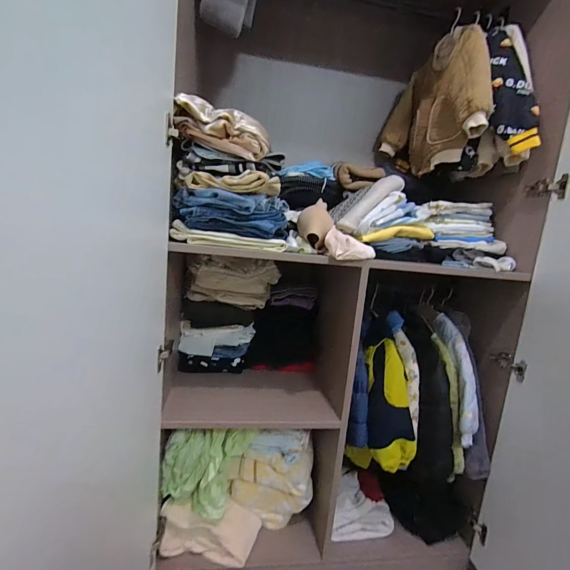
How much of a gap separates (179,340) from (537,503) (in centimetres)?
105.4

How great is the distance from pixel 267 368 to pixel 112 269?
1.928 ft

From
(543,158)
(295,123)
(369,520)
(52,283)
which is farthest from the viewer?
(295,123)

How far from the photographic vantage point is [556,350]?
79.5 centimetres

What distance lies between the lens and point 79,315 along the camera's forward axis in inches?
30.23

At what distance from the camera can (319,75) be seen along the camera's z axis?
124.5cm

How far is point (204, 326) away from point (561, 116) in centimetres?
108.8

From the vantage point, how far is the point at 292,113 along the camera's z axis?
1.308m

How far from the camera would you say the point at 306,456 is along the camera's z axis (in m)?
0.975

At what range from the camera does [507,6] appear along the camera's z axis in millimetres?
991

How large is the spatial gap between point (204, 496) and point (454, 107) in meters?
1.209

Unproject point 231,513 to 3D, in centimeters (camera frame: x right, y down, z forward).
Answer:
(-15.5, 65.8, 95.6)

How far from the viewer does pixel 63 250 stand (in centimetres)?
70.1

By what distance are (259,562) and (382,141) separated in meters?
1.398

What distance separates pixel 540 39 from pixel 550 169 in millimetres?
358

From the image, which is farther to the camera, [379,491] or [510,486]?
[379,491]

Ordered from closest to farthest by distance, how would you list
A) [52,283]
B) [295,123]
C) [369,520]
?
[52,283], [369,520], [295,123]

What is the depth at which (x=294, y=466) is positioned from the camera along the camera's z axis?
38.22 inches

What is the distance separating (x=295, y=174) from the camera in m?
1.069

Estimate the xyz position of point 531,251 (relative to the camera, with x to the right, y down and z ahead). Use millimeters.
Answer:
(640, -86, 865)

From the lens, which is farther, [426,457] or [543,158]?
[426,457]

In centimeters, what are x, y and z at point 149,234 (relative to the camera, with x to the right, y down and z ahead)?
(-34.9, -13.1, 85.3)

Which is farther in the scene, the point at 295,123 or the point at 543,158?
the point at 295,123
